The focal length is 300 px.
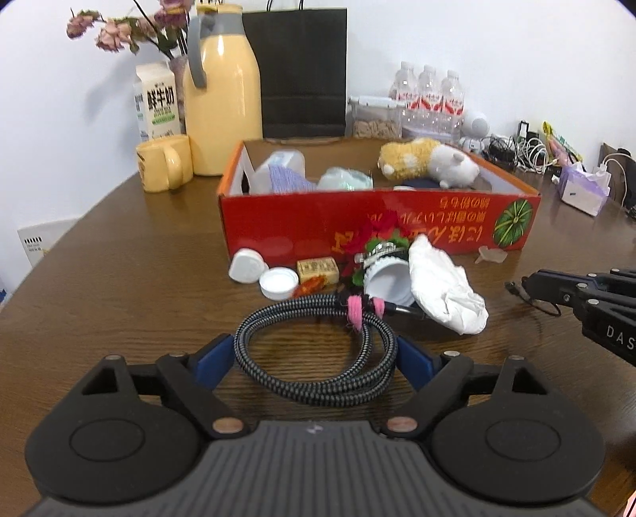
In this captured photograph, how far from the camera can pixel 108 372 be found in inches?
2.94

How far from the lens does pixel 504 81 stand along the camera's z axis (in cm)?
59.0

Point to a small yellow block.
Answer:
[318,269]

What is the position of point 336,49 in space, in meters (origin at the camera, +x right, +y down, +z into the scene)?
(0.040, -0.428, 0.474)

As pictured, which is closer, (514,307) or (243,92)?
(514,307)

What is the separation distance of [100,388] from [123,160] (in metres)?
0.822

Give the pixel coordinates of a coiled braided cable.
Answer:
(314, 350)

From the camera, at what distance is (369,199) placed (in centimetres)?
22.3

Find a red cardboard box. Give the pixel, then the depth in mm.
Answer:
(291,222), 225 mm

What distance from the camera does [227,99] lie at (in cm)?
40.8

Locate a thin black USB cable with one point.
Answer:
[533, 300]

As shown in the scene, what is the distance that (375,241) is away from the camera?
211 mm

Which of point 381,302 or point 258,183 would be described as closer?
point 381,302

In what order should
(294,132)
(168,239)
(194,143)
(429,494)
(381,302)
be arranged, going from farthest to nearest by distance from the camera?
(294,132) > (194,143) > (168,239) > (381,302) > (429,494)

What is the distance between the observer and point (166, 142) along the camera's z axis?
0.438m

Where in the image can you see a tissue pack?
(582, 189)

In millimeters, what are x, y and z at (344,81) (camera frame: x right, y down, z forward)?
(57, -370, 514)

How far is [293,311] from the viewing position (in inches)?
6.78

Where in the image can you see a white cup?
[388, 275]

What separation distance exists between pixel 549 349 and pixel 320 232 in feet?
0.692

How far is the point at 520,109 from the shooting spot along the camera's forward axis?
63.5cm

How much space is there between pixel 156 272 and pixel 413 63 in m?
0.719

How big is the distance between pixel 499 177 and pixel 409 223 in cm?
18.6
